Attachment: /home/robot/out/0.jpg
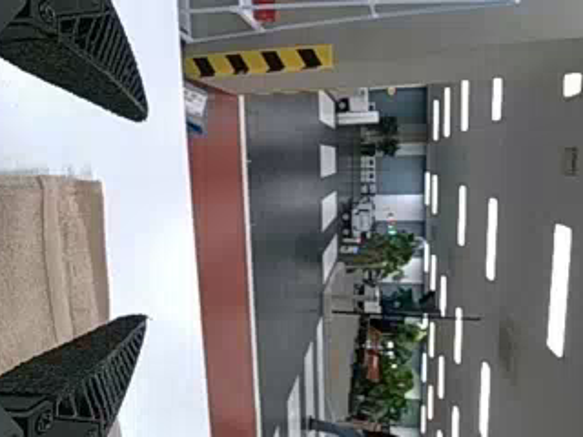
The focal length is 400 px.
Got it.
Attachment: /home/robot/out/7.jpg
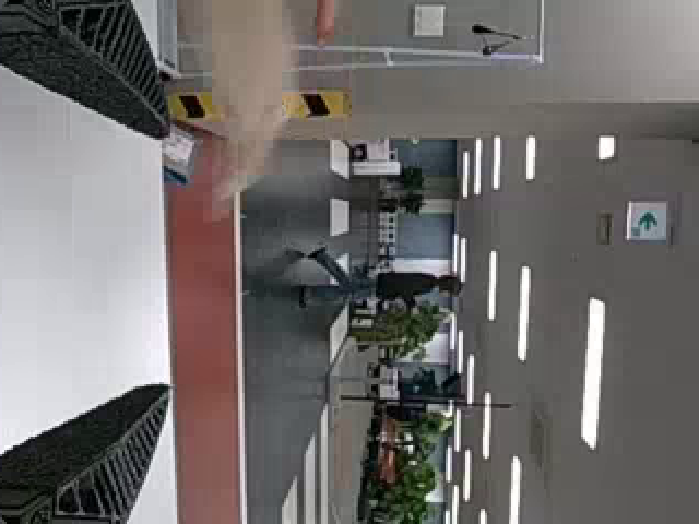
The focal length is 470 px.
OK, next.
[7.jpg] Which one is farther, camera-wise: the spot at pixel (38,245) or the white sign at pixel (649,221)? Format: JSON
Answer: {"estimate": "white sign at pixel (649,221)"}
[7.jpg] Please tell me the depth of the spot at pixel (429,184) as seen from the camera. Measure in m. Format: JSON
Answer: {"estimate_m": 11.6}
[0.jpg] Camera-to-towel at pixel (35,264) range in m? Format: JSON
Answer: {"estimate_m": 0.3}
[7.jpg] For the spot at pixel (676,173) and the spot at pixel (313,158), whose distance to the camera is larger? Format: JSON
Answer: {"estimate": "spot at pixel (313,158)"}
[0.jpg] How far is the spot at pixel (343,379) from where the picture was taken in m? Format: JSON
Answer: {"estimate_m": 8.9}
